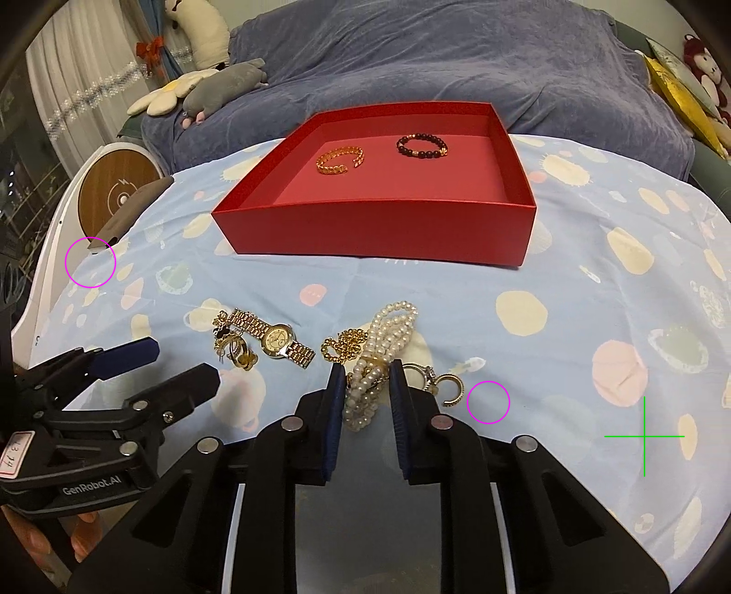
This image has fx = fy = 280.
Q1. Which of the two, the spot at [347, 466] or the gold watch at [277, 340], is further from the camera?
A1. gold watch at [277, 340]

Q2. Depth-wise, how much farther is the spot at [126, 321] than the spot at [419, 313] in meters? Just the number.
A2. 0.049

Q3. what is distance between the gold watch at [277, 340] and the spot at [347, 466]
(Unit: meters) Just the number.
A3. 0.089

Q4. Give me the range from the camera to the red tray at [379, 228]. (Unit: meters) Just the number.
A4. 0.176

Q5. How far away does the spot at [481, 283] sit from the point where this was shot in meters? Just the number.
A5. 0.172

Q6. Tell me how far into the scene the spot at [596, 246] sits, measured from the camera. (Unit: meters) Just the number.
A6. 0.167

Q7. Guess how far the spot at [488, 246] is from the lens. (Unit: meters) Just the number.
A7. 0.163

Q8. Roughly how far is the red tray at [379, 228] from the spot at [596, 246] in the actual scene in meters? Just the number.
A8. 0.177

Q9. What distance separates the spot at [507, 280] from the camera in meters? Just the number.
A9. 0.169

